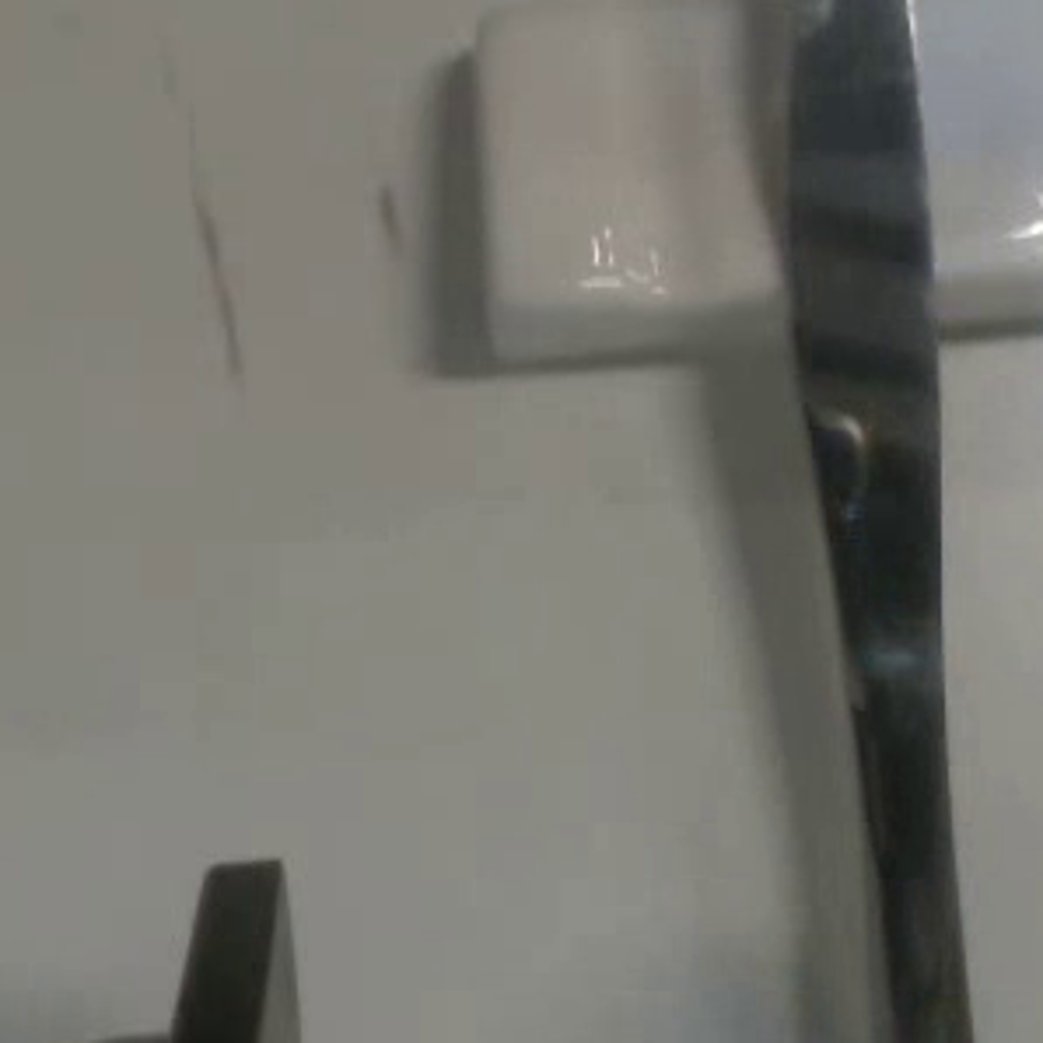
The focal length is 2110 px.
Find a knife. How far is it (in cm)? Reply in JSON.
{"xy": [859, 201], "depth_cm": 25.9}
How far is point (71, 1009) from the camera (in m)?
0.271
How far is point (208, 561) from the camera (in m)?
0.278
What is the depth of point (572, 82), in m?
0.265
